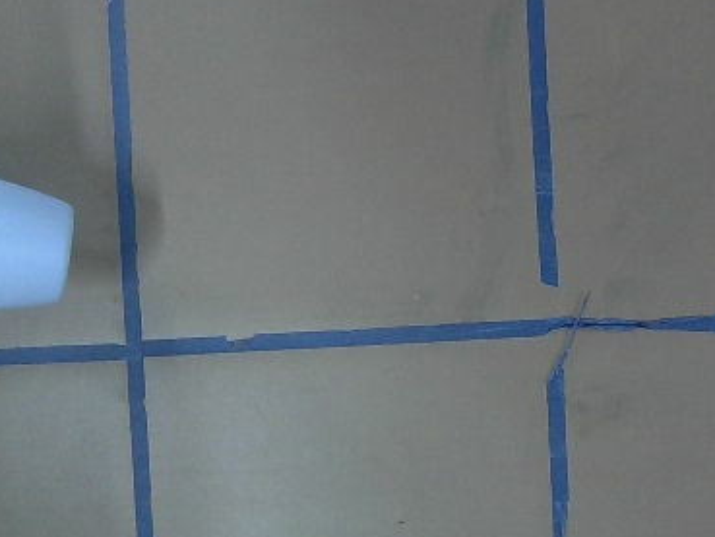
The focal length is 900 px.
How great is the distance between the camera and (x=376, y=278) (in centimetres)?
52.2

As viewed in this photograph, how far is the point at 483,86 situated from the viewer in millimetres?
516

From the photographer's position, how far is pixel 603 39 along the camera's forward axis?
1.666 ft

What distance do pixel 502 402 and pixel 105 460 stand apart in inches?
9.29

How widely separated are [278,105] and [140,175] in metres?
0.090

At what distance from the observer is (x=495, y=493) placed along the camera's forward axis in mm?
513

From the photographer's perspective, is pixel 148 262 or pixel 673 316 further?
pixel 148 262

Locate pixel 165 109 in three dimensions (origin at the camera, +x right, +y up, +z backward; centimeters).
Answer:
(-11.1, 9.3, -53.8)

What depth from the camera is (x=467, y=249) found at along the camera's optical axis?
51.6 cm

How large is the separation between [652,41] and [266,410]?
30.7 cm

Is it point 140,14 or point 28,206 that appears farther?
point 140,14

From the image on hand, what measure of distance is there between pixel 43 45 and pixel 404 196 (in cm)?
23.0

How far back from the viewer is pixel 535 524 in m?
0.510

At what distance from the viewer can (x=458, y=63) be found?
1.698ft

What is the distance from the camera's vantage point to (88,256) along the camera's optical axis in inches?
21.34

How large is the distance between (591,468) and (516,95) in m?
0.218

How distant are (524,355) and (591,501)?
0.303 feet

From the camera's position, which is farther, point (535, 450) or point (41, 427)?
point (41, 427)

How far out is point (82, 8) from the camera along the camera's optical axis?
0.544 meters

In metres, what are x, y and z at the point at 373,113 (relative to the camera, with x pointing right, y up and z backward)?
(0.009, 0.090, -0.523)

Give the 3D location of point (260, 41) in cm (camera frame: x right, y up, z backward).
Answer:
(-5.6, 13.1, -53.1)
